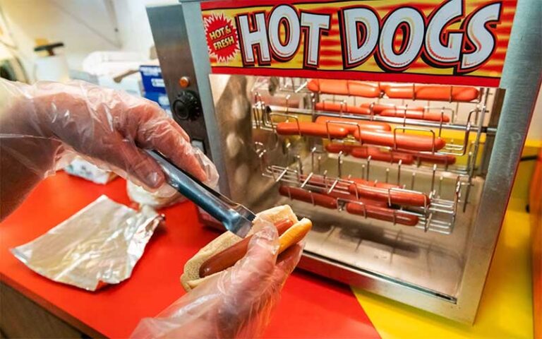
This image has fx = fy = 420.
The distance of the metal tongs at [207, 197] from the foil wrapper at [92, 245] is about 0.345 m.
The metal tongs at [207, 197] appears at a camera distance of 0.398 m.
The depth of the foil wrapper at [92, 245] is 0.652 m.
